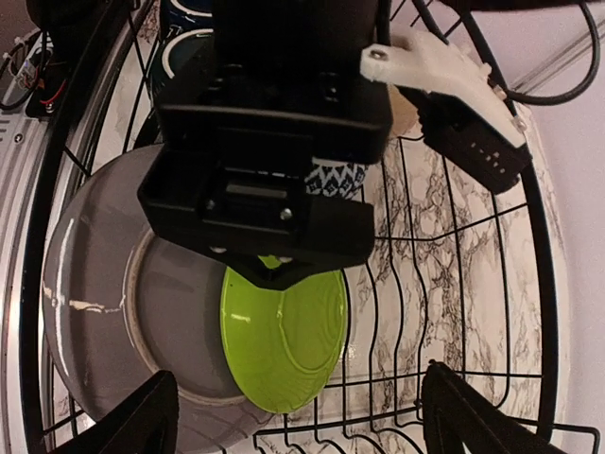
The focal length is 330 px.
does the spot at pixel [374, 99] exceed 0.1 metres in distance from the camera
Format: JSON
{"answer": false}

How much depth separates the spot at pixel [233, 235] from the spot at pixel [522, 236], in metres? Format: JSON
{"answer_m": 0.315}

i need the depth for the spot at pixel [430, 376]
I need it in metres. Format: JSON
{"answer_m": 0.088}

Is the grey plate @ [104, 284] farther from the camera than the spot at pixel [42, 357], or is it the other way around? Format: JSON
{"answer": "spot at pixel [42, 357]"}

The spot at pixel [512, 222] or the spot at pixel [343, 35]: which one is farther away from the camera? Format: JSON
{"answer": "spot at pixel [512, 222]"}

Distance between the grey plate @ [104, 284] and the spot at pixel [430, 376] please
I need it in metres. Format: JSON
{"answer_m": 0.147}

